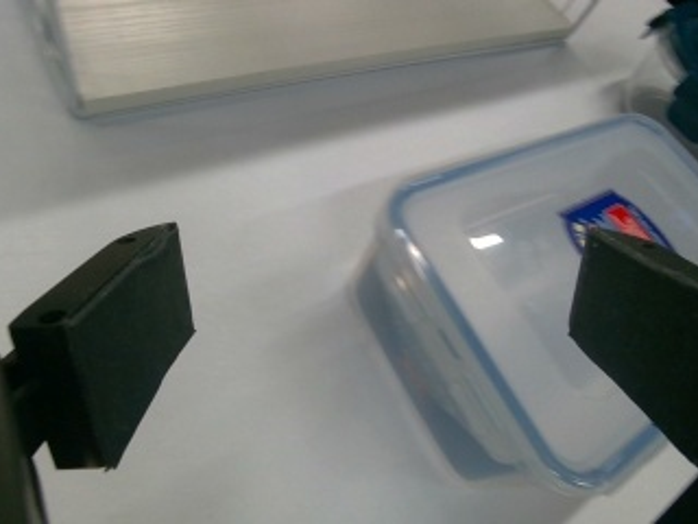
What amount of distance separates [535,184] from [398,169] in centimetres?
9.7

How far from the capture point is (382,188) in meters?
0.270

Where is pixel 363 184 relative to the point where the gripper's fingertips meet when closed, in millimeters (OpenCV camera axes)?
(3, -39, 160)

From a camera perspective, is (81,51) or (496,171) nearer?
(496,171)

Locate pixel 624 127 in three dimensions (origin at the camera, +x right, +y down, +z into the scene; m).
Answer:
(0.146, -0.071, 0.249)

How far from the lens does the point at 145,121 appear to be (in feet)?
0.800

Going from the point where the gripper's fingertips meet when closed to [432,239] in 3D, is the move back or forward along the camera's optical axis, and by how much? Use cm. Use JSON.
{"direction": "forward", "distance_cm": 6.4}

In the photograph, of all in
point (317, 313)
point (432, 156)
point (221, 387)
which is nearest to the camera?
point (221, 387)

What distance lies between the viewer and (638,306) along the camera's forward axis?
0.085 m

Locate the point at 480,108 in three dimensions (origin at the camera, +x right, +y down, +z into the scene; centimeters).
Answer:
(9.4, -10.9, 33.5)

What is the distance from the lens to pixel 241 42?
27.3cm

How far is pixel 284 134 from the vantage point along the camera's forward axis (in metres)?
0.268

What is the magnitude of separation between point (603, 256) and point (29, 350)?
3.90 inches

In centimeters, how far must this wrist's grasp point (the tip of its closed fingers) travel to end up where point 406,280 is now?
6.5

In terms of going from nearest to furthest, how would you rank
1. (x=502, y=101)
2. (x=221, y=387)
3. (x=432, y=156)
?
(x=221, y=387) < (x=432, y=156) < (x=502, y=101)

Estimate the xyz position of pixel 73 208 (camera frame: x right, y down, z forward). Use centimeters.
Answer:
(-12.2, -2.4, 20.9)

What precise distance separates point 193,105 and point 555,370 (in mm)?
220

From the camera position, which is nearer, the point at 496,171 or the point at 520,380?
the point at 520,380

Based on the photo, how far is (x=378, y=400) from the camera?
0.207 meters

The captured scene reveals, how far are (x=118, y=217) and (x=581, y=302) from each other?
193 mm

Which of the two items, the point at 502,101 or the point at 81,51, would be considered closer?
the point at 81,51

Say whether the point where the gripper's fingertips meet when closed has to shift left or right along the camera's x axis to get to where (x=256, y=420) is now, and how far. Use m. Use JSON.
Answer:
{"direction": "left", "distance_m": 0.042}

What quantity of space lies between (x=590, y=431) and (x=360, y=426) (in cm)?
8.8

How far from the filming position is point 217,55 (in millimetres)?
263

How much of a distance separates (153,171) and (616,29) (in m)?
0.470

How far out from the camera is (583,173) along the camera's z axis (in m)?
0.216

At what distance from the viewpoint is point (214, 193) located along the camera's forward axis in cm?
23.5
